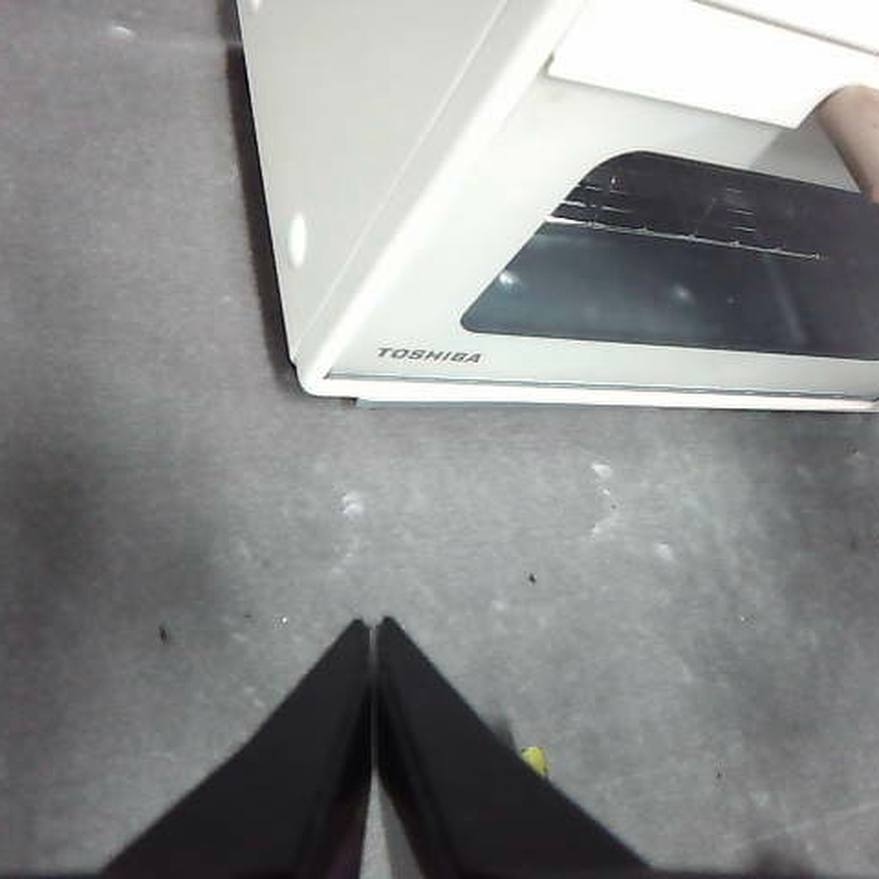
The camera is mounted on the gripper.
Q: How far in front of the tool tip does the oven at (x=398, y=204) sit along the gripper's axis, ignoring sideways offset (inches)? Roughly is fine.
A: 5
